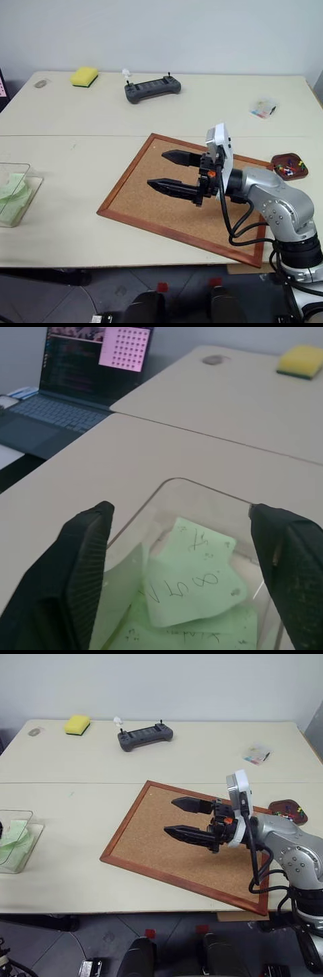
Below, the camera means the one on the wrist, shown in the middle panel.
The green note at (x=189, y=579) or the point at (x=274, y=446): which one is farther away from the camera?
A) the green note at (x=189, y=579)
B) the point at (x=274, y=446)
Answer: B
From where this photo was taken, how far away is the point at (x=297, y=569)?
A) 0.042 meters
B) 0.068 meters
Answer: B
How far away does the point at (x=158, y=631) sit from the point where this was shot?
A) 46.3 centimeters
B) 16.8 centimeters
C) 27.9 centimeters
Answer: B
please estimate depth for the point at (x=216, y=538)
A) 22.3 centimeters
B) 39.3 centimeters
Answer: A
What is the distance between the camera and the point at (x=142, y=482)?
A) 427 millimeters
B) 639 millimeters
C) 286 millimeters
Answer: C
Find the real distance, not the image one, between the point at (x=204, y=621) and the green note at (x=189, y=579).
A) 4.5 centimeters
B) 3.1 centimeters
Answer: B
